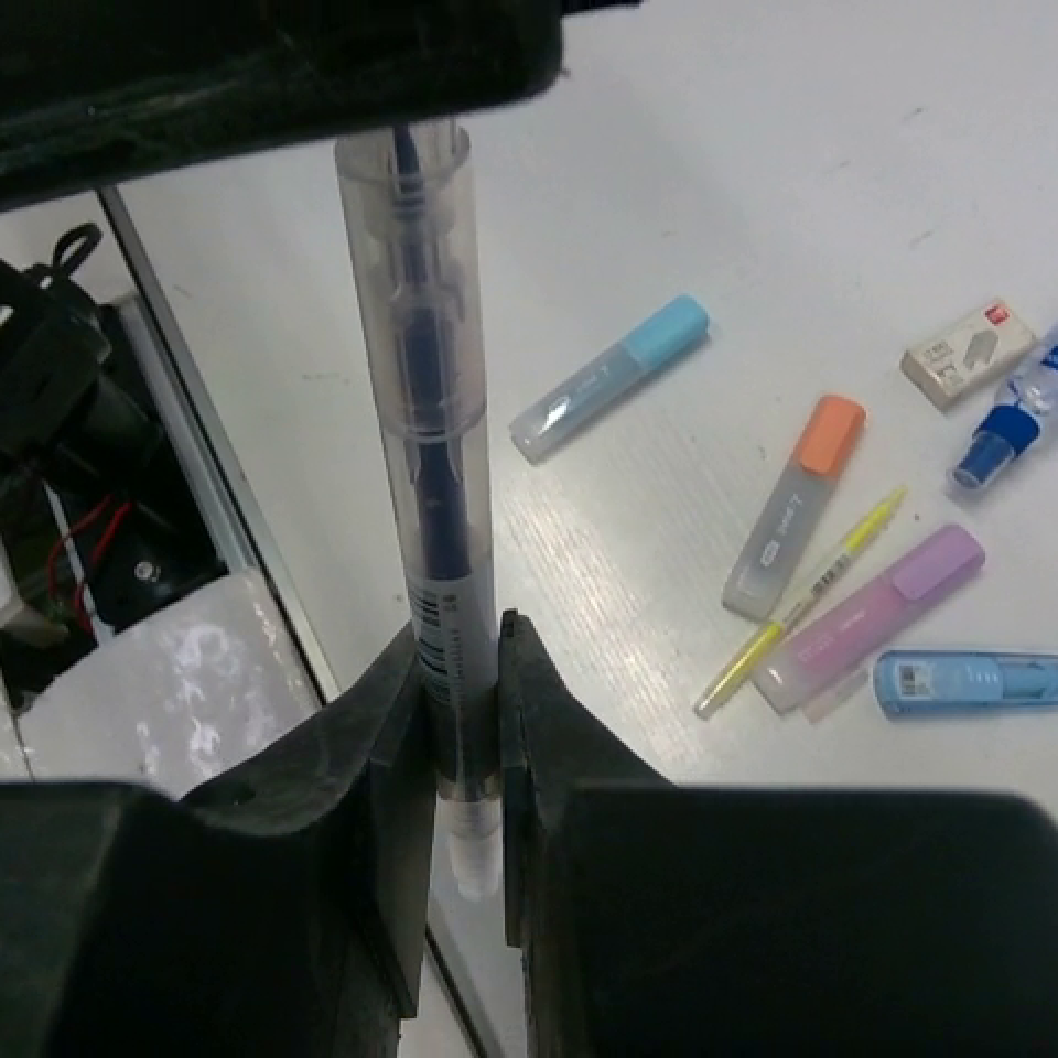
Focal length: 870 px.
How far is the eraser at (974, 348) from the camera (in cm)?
41.0
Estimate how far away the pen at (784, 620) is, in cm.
41.8
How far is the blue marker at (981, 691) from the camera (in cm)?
36.2
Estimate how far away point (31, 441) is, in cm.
37.7
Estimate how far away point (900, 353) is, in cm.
43.4
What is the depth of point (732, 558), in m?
0.41
